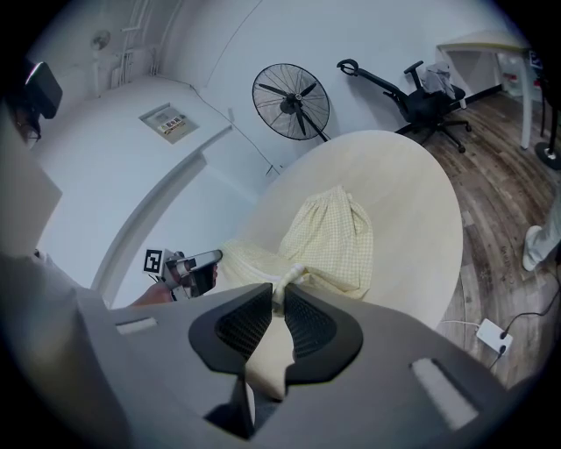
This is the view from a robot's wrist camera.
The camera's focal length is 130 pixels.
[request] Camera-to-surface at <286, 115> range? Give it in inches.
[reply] about 42.6 in
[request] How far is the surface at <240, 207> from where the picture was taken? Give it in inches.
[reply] about 56.5 in
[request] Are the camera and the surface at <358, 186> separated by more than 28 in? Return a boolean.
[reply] false
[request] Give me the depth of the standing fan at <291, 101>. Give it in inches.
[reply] about 37.4 in
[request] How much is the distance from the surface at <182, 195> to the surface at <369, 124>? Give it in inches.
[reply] about 81.8 in
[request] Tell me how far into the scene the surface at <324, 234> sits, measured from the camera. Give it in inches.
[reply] about 11.1 in
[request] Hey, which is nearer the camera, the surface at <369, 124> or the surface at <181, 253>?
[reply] the surface at <181, 253>
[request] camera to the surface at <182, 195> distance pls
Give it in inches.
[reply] about 41.6 in
